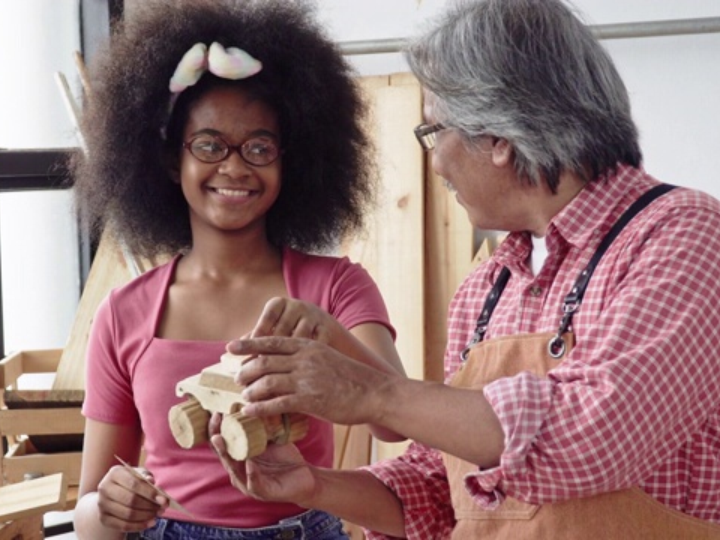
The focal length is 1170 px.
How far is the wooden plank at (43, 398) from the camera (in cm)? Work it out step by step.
Endpoints: (2, 399), (83, 398)
Real size ≈ 18.1 cm
Size in pixels = √((83 − 2)² + (399 − 398)²) = 81 px
Depth = focal length × real size / size in pixels = 1170 × 18.1 / 81 = 261.4 cm
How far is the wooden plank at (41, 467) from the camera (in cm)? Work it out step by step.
Endpoints: (2, 469), (80, 469)
Real size ≈ 17.1 cm
Size in pixels = 80 − 2 = 78 px
Depth = focal length × real size / size in pixels = 1170 × 17.1 / 78 = 256.5 cm
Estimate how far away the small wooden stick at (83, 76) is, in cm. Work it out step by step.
Endpoints: (76, 50), (89, 97)
Real size ≈ 12.8 cm
Size in pixels = √((89 − 76)² + (97 − 50)²) = 49 px
Depth = focal length × real size / size in pixels = 1170 × 12.8 / 49 = 305.6 cm
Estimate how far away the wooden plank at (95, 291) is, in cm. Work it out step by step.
Endpoints: (119, 241), (68, 390)
Real size ≈ 39.3 cm
Size in pixels = √((119 − 68)² + (390 − 241)²) = 157 px
Depth = focal length × real size / size in pixels = 1170 × 39.3 / 157 = 292.9 cm
